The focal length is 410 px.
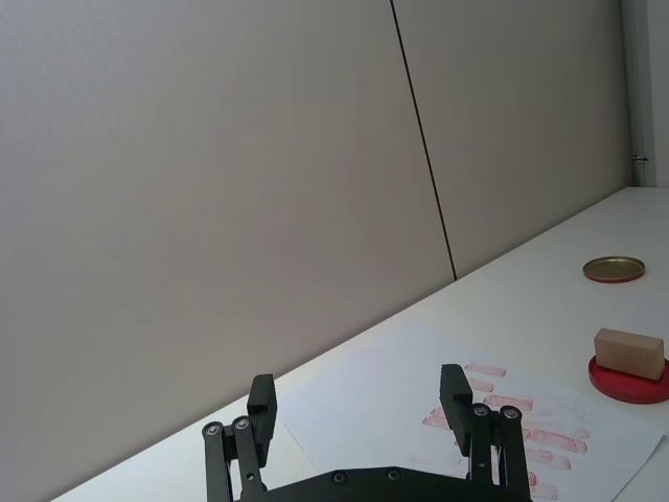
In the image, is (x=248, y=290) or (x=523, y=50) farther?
(x=523, y=50)

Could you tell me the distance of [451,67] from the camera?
56.3 cm

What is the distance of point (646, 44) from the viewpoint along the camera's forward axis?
2.258ft

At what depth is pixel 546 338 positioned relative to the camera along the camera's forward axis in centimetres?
43.3

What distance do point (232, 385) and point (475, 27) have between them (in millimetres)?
571

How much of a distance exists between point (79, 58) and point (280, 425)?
39.5 centimetres

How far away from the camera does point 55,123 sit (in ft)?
1.210

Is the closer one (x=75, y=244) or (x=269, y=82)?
(x=75, y=244)

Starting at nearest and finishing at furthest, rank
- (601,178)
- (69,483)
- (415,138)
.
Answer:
(69,483) < (415,138) < (601,178)

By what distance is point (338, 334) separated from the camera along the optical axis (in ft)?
1.761

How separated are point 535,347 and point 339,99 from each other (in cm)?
35.3

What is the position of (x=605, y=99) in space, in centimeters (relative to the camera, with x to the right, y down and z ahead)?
(47.9, -25.8, 72.6)

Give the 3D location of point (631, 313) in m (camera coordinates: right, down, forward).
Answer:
(0.312, 0.072, 0.431)

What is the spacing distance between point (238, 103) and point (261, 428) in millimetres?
367

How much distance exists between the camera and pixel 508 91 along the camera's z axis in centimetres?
61.7

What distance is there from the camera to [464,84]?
0.577 meters

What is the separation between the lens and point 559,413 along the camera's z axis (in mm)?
334

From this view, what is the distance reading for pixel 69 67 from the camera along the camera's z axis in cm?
36.7

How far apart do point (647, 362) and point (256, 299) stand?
374 mm

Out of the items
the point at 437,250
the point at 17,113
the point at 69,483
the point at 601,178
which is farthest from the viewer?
the point at 601,178

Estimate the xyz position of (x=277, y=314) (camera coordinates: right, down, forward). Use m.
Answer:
(-0.070, 0.083, 0.494)

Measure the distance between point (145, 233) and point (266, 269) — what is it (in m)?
0.135

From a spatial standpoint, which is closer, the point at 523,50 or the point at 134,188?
the point at 134,188
